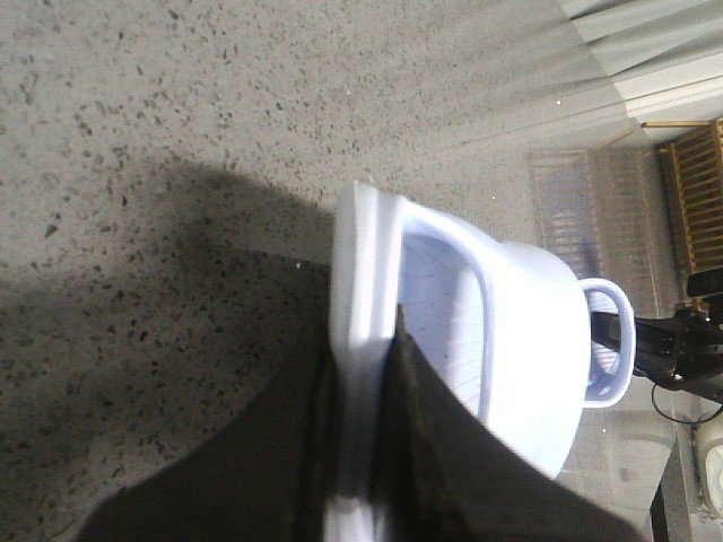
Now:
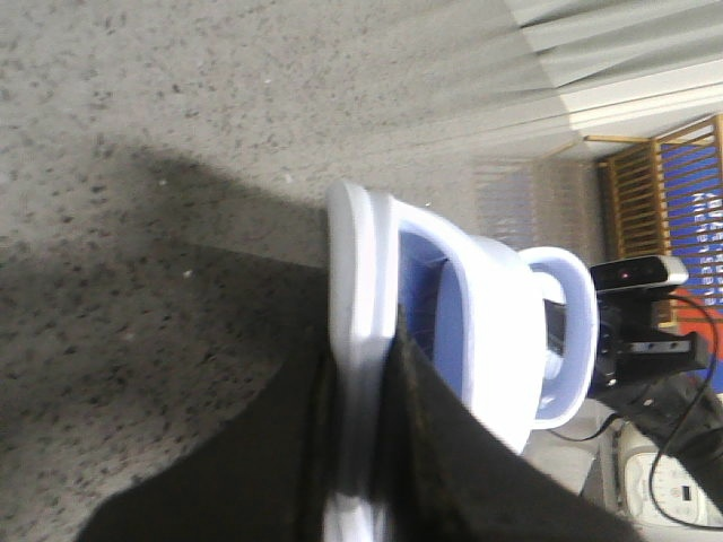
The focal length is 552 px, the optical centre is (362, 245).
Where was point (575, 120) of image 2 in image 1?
[631, 107]
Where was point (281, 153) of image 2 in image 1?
[364, 155]
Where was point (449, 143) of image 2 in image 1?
[508, 138]
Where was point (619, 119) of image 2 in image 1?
[678, 103]
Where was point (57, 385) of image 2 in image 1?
[210, 355]
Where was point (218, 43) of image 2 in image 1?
[309, 62]
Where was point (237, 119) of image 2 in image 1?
[327, 127]
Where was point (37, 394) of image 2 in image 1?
[197, 362]
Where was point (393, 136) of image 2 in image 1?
[458, 134]
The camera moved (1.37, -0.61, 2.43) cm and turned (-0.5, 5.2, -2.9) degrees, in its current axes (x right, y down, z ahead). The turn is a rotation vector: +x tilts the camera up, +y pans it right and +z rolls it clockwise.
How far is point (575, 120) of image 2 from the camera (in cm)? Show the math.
Same point in image 1: (631, 107)
Lens distortion: small
Without the rotation = (631, 107) rotated by (0.5, -5.2, 2.9) degrees = (578, 119)
Shift in x = 578 - 575 = 3 px, too small to triangulate
Depth by eye: about 114.0 cm
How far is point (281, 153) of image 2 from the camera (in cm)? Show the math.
Same point in image 1: (364, 155)
Lens distortion: small
Without the rotation = (364, 155) rotated by (0.5, -5.2, 2.9) degrees = (318, 149)
Shift in x = 318 - 281 = 37 px
Pixels from centre = 318 - 362 = -44 px
Depth = (focal length * move right - pixels from centre * move ahead) / shift = (552 * 1.37 - (-44) * 2.43) / 37 = (756.24 - (-106.92)) / 37 = 863.16 / 37 = 23.3 cm
